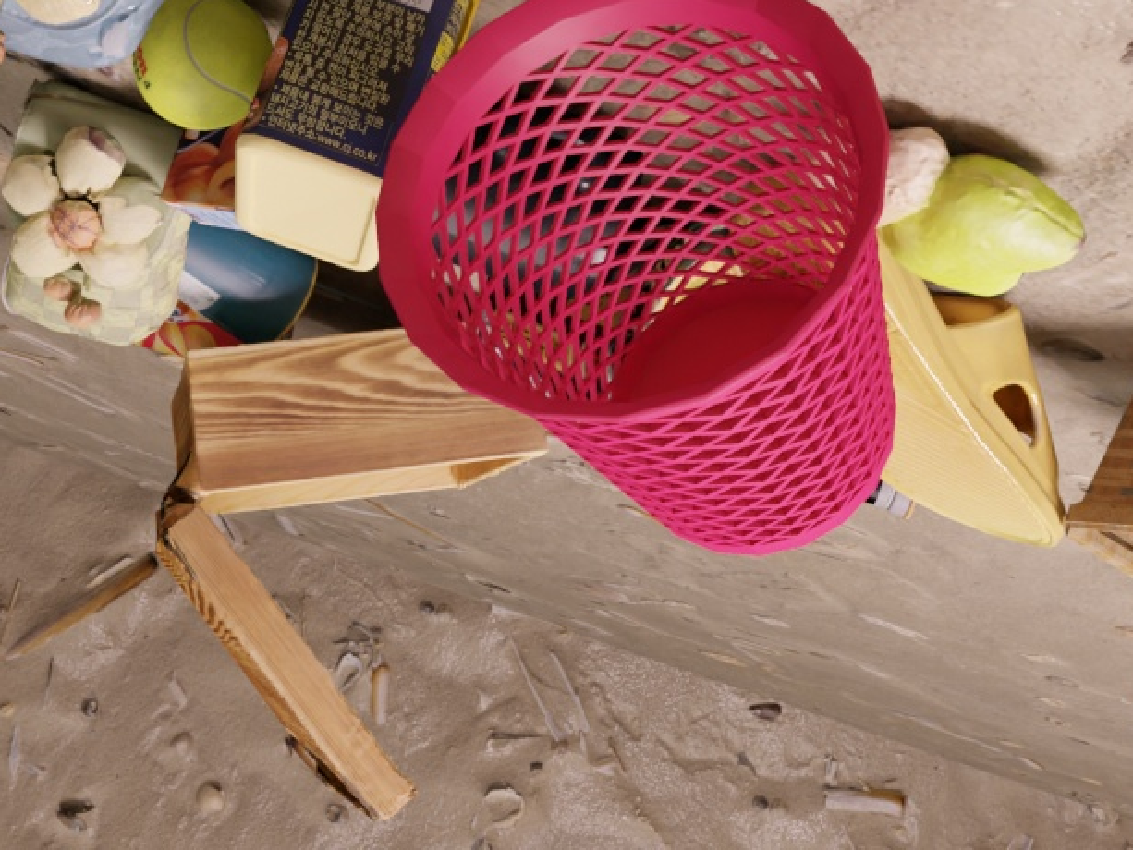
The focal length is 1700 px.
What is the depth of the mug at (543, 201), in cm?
77.2
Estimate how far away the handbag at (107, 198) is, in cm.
100.0
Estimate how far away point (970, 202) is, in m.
0.684
